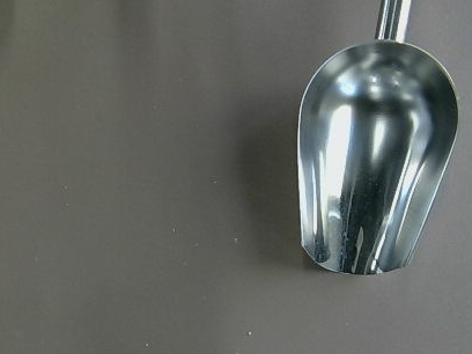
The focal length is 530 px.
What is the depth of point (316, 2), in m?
0.38
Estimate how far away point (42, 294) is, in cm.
36.9
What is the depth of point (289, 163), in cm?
36.5
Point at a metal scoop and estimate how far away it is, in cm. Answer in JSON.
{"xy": [378, 107], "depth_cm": 34.0}
